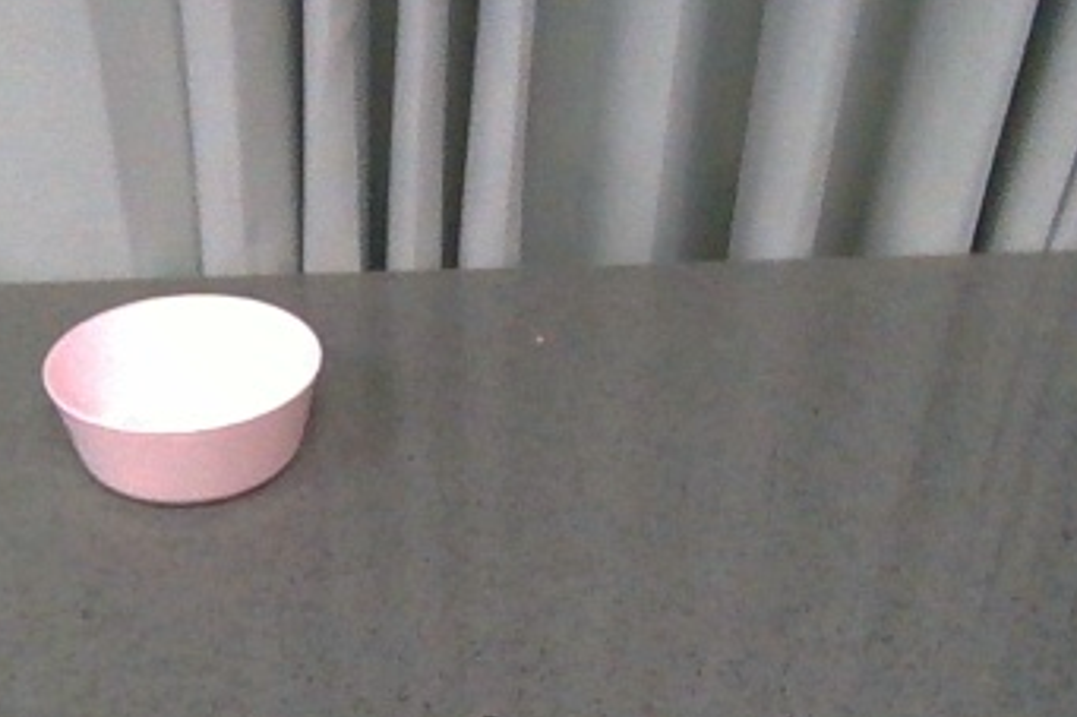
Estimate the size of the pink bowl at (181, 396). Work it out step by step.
Actual size: about 11.1 cm
Edges: (52, 399), (311, 399)
Size in pixels = 311 - 52 = 259 px
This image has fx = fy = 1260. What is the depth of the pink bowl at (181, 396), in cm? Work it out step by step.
Distance = focal length * actual size / size in pixels = 1260 * 11.1 / 259 = 54.0 cm
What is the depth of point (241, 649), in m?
0.45
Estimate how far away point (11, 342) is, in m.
0.65
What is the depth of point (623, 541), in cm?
49.9
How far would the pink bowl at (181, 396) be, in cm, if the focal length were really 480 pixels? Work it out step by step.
Distance = focal length * actual size / size in pixels = 480 * 11.1 / 259 = 20.6 cm
